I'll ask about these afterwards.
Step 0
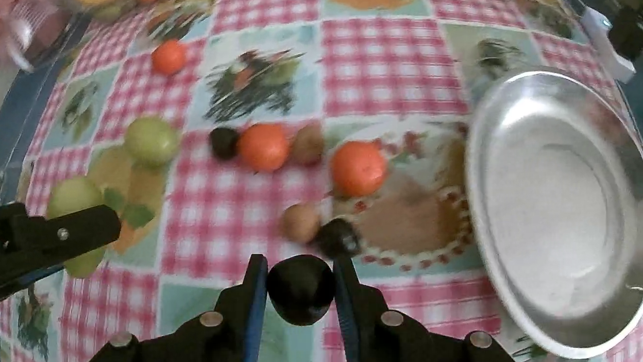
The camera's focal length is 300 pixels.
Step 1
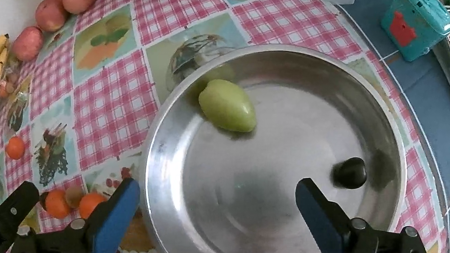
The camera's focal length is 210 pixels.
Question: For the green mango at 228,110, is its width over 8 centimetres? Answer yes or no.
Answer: No.

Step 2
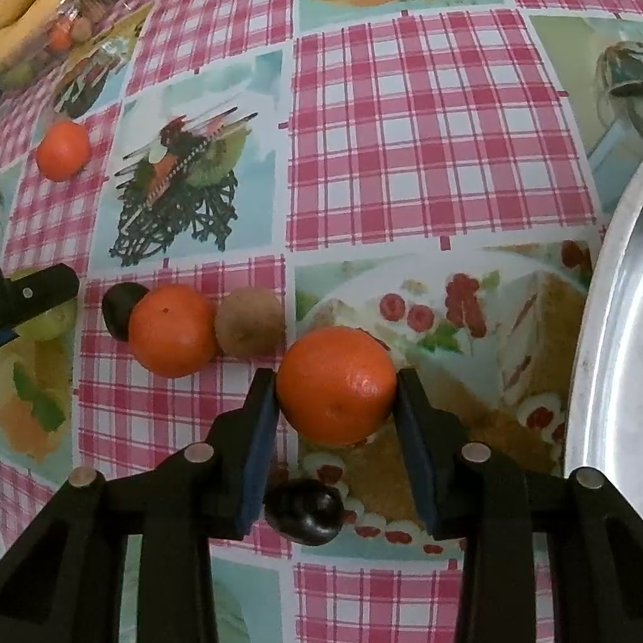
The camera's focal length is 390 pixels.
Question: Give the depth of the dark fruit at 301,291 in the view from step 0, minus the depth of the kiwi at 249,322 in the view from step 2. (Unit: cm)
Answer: -2.6

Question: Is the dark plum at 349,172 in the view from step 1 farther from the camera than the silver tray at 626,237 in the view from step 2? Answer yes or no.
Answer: Yes.

